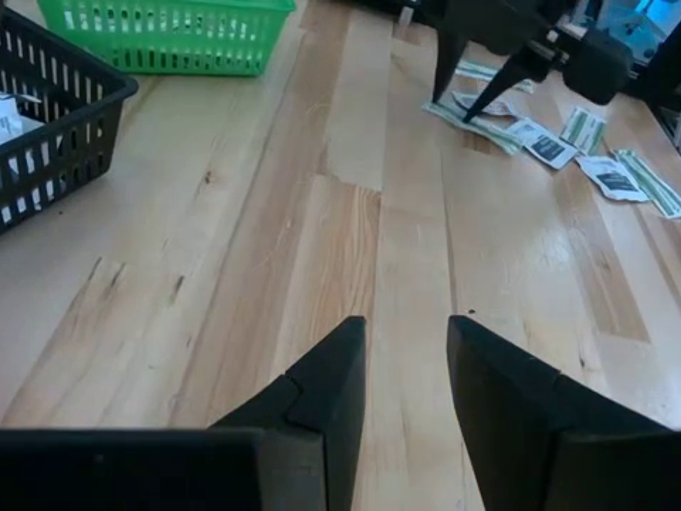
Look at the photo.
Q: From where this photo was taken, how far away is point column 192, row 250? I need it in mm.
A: Roughly 233 mm.
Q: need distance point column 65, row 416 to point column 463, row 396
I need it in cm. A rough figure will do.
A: Roughly 15 cm.
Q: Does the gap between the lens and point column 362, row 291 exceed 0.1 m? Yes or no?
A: Yes.
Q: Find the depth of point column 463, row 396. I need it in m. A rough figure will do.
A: Roughly 0.09 m.
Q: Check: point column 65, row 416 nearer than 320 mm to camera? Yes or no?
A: Yes.
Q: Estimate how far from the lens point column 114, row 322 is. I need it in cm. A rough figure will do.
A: Roughly 20 cm.
